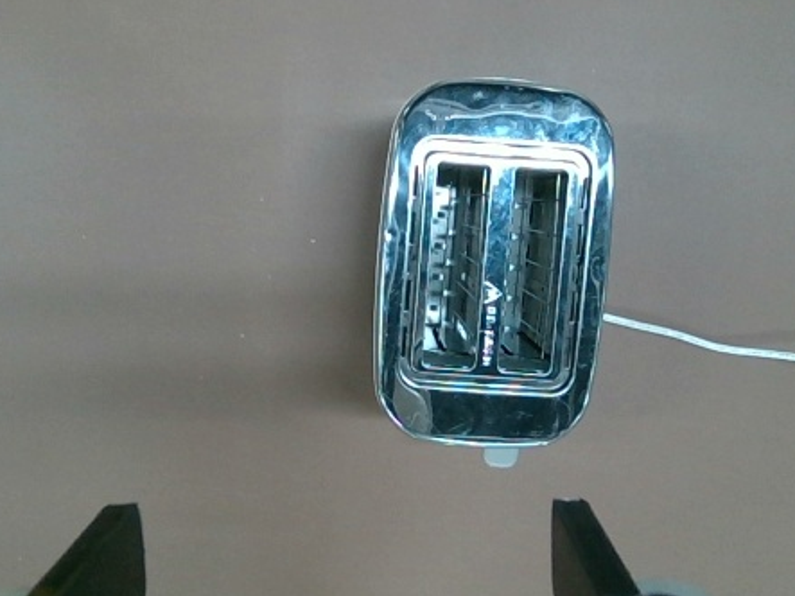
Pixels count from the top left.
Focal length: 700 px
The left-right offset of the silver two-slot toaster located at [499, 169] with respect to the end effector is 8.4 centimetres to the right.
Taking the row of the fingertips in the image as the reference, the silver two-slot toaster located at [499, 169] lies above it.
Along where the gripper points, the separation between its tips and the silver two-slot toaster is 30.8 centimetres.
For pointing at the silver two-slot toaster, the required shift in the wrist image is up.
